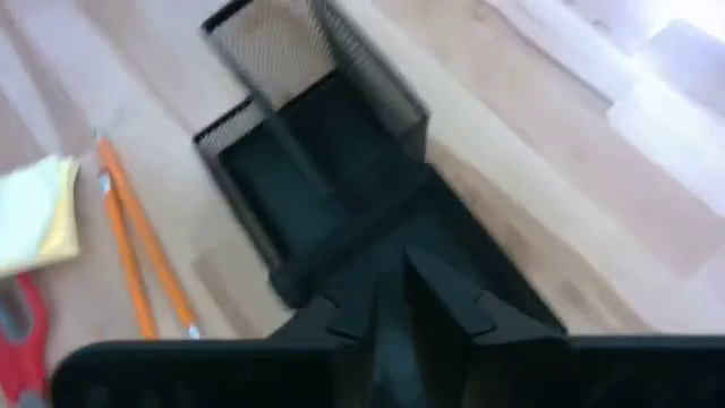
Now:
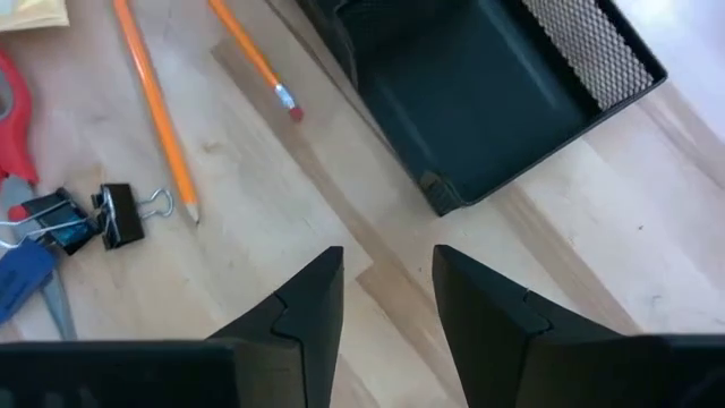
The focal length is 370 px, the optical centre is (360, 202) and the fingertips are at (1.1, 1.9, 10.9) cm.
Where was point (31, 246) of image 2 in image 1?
out of view
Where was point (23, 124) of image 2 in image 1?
[40, 342]
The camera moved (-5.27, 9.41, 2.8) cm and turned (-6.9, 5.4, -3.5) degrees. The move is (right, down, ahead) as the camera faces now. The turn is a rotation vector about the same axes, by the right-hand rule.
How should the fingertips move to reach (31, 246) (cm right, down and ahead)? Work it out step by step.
In image 1: out of view, so can't triangulate
Depth by eye ≈ 19.0 cm
Right of the camera ≈ -17.2 cm
Down from the camera ≈ 2.3 cm
From the fingertips = (right, down, depth) - fingertips = (-17.2, 2.3, 19.0) - (1.1, 1.9, 10.9) = (-18.3, 0.4, 8.1) cm
Between the fingers? no
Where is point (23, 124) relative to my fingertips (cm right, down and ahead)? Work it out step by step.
In image 1: (40, 342)
Lens distortion: small
Corrected for the turn = (40, 342) rotated by (6.9, -5.4, 3.5) degrees = (-20, 282)
Shift in y = 282 - 124 = 158 px
Pixels from centre = 282 - 202 = 80 px
Depth = (focal length × move down - pixels from centre × move ahead) / shift = (370 × 9.41 - 80 × 2.8) / 158 = (3481.7 - 224) / 158 = 3257.7 / 158 = 20.6 cm
Right of the camera ≈ -19.1 cm
Down from the camera ≈ -4.4 cm
From the fingertips = (right, down, depth) - fingertips = (-19.1, -4.4, 20.6) - (1.1, 1.9, 10.9) = (-20.2, -6.3, 9.7) cm
Between the fingers? no
